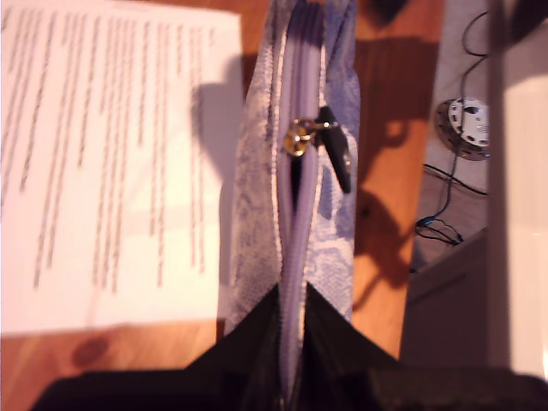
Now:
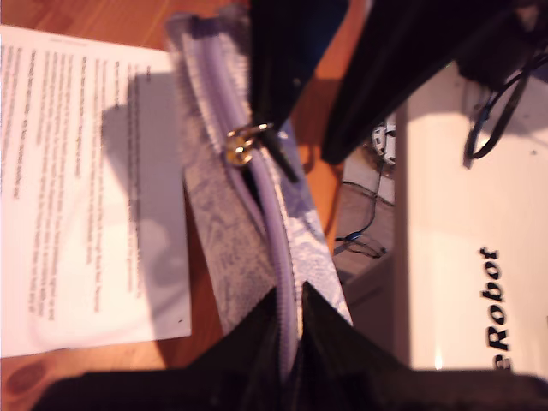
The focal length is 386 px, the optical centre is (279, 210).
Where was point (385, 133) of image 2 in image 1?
[463, 109]
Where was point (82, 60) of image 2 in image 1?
[145, 25]
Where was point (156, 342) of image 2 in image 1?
[217, 320]
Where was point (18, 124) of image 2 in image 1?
[81, 93]
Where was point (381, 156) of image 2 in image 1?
[458, 134]
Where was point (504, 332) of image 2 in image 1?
out of view
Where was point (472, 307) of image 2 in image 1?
out of view
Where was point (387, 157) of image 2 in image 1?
[465, 136]
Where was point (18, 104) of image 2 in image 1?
[82, 72]
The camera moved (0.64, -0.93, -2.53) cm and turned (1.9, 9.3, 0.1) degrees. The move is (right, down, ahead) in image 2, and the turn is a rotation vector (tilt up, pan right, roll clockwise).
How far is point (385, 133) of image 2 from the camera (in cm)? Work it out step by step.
Same point in image 1: (463, 109)
Lens distortion: small
Without the rotation = (463, 109) rotated by (-1.9, -9.3, -0.1) degrees = (390, 128)
Parallax in x = 390 - 385 = 5 px, too small to triangulate
Depth ≈ 127.9 cm
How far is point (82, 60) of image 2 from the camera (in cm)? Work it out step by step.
Same point in image 1: (145, 25)
Lens distortion: small
Without the rotation = (145, 25) rotated by (-1.9, -9.3, -0.1) degrees = (72, 28)
Parallax in y = 28 - 60 = -32 px
Pixels from centre = 28 - 210 = -182 px
Depth = (focal length · move down - pixels from centre · move ahead) / parallax = (386 · (-0.93) - (-182) · (-2.53)) / (-32) = (-358.98 - 460.46) / (-32) = -819.44 / (-32) = 25.6 cm
